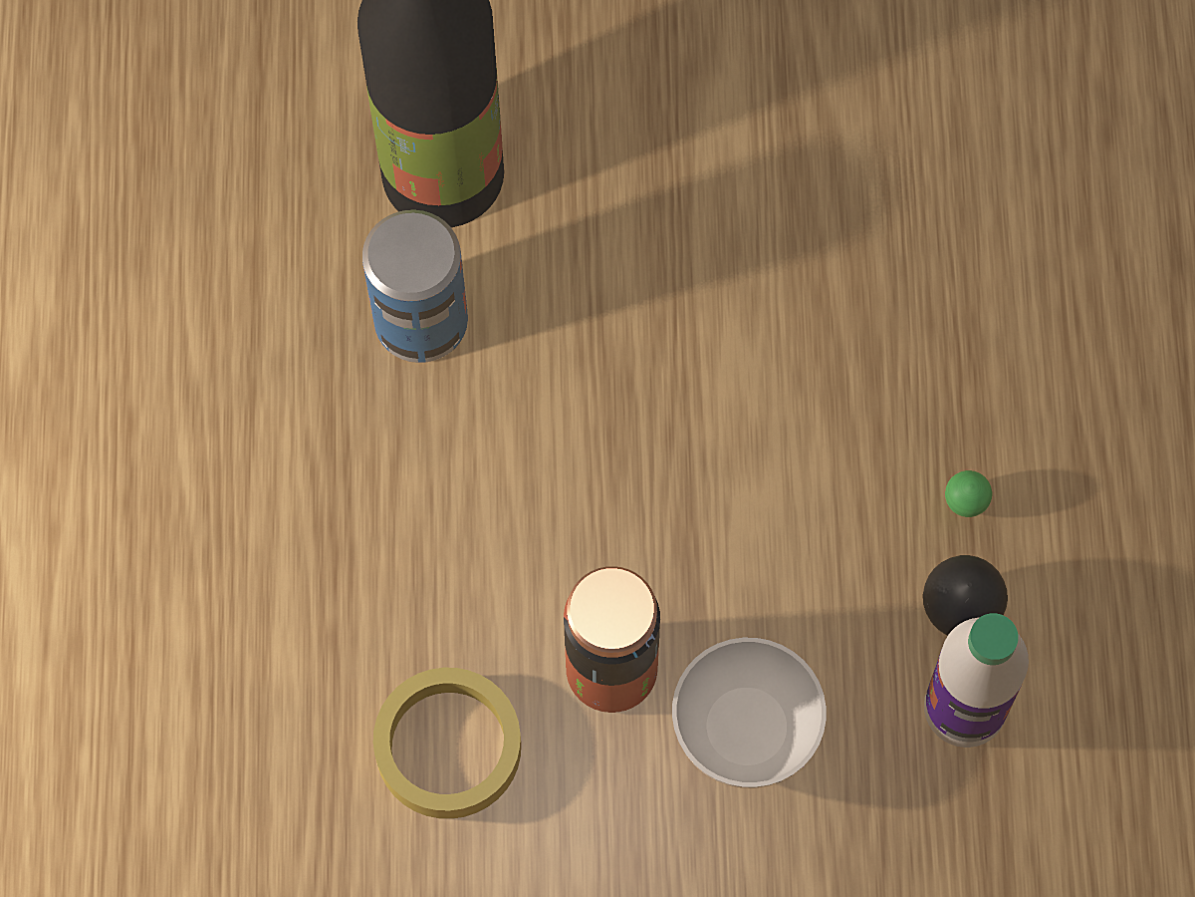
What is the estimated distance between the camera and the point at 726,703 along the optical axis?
2.12 metres

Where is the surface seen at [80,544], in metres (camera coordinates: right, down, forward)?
(-0.355, 0.066, 2.167)

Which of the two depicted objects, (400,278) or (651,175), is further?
(651,175)

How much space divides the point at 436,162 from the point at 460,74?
123mm

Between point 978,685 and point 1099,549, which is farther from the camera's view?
point 1099,549

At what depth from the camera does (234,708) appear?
6.979 ft

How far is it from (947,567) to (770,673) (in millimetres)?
138

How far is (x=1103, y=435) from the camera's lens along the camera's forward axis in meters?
2.19

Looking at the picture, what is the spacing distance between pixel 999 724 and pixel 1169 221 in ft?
1.33

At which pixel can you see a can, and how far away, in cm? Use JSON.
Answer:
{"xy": [415, 285], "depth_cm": 209.8}

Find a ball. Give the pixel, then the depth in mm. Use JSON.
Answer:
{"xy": [963, 592], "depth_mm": 2094}

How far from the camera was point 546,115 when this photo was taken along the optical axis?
2.27 metres

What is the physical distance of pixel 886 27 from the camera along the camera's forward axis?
2298mm

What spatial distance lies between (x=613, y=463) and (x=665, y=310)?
0.12 m

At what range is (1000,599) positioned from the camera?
210.3 centimetres

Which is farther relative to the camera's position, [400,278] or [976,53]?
[976,53]

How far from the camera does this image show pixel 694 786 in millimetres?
2108

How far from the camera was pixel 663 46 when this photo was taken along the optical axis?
2.29 metres

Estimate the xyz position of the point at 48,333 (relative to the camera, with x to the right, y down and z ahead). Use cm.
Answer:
(-38.7, -8.1, 221.9)
